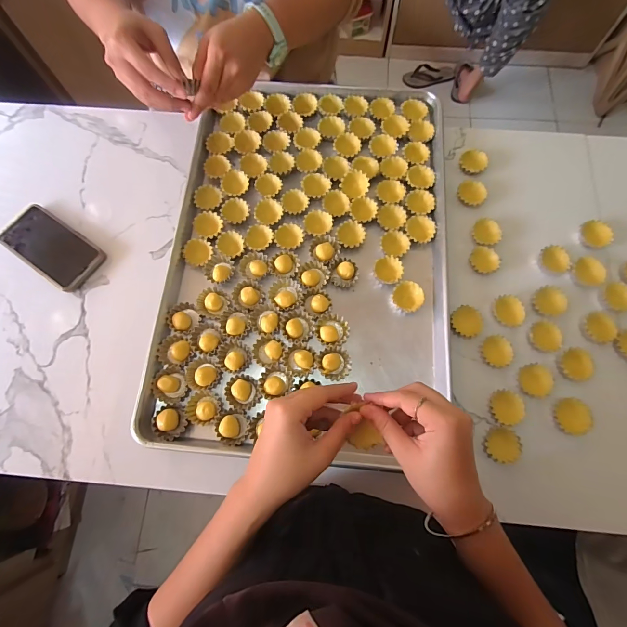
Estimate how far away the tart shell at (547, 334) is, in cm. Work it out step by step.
Edges: (529, 336), (562, 336)
Actual size ≈ 4.7 cm
Size in pixels = 562 - 529 = 33 px
Focal length ≈ 330 px
Distance = focal length * actual size / size in pixels = 330 * 4.7 / 33 = 47.0 cm
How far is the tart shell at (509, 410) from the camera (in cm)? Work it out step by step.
Edges: (488, 408), (525, 408)
Actual size ≈ 4.8 cm
Size in pixels = 525 - 488 = 37 px
Distance = focal length * actual size / size in pixels = 330 * 4.8 / 37 = 42.8 cm
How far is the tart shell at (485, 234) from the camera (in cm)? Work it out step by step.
Edges: (471, 232), (502, 232)
Actual size ≈ 4.7 cm
Size in pixels = 502 - 471 = 31 px
Distance = focal length * actual size / size in pixels = 330 * 4.7 / 31 = 50.0 cm
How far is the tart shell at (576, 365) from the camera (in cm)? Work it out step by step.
Edges: (557, 365), (594, 365)
Actual size ≈ 4.9 cm
Size in pixels = 594 - 557 = 37 px
Distance = focal length * actual size / size in pixels = 330 * 4.9 / 37 = 43.7 cm
